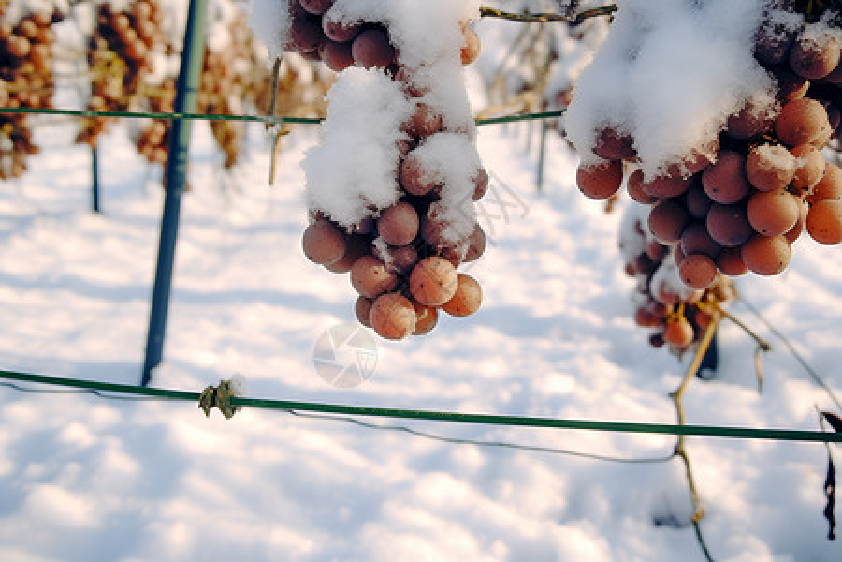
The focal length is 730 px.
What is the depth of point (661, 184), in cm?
19.1
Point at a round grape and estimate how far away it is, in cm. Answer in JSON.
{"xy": [726, 178], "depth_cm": 18.2}
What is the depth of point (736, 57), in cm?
17.8
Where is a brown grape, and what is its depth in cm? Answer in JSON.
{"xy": [801, 122], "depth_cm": 17.6}
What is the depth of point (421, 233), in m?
0.203
